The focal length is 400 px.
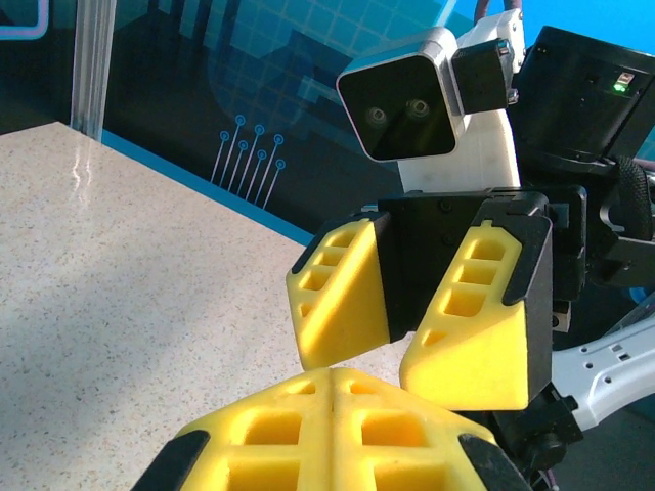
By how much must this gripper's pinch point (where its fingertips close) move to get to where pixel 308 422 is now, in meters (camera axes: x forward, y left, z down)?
(-0.026, 0.004, -0.004)

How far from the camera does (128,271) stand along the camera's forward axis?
48.8cm

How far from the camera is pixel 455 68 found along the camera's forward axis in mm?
136

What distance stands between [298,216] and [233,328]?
30.2cm

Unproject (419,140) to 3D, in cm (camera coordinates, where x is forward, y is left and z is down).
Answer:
(15.8, -3.6, -4.1)

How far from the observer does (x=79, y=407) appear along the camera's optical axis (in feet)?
1.132

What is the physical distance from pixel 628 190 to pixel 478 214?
0.376 ft

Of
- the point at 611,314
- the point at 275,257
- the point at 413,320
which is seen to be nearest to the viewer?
the point at 413,320

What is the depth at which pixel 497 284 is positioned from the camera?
0.366 ft

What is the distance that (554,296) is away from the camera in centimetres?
15.5

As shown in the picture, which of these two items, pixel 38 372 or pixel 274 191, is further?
pixel 274 191

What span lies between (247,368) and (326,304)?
1.119 ft

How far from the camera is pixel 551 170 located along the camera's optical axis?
0.648 feet

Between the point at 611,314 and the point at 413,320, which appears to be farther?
the point at 611,314

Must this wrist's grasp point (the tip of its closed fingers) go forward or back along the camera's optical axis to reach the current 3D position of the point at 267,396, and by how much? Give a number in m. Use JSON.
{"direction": "back", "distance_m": 0.017}

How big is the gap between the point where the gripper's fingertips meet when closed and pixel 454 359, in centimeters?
3.4

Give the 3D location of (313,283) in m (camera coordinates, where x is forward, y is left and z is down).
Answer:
(0.150, 0.005, 0.015)

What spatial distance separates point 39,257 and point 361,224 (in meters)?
0.449

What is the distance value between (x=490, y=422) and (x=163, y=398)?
32.8 centimetres

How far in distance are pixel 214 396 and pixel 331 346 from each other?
312 mm

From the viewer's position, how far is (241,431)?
66 mm

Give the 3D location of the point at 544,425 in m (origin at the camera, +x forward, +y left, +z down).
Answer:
(0.366, -0.202, 0.167)

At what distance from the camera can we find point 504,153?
150mm

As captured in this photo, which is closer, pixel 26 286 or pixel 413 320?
pixel 413 320

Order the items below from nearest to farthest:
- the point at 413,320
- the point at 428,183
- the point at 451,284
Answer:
the point at 451,284 < the point at 428,183 < the point at 413,320

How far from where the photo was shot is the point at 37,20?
569 mm

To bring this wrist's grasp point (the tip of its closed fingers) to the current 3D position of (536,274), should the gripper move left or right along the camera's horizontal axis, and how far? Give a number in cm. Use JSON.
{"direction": "right", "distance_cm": 5.7}
